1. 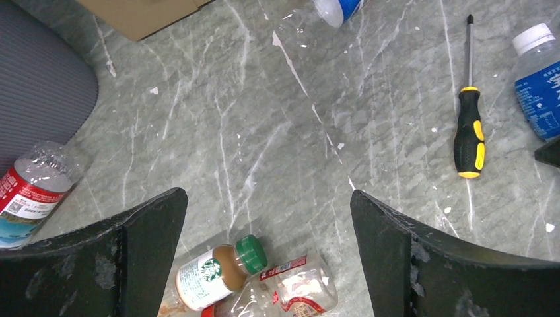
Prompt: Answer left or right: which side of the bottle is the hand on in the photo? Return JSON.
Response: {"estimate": "left"}

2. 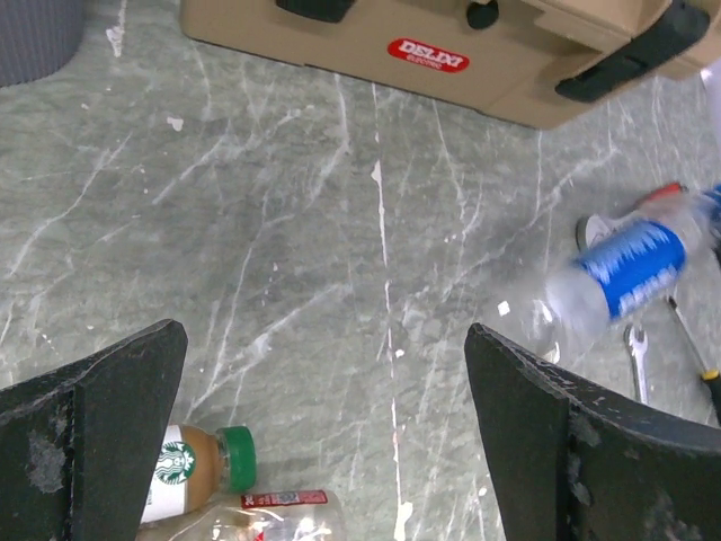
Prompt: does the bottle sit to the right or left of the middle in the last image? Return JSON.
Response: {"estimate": "left"}

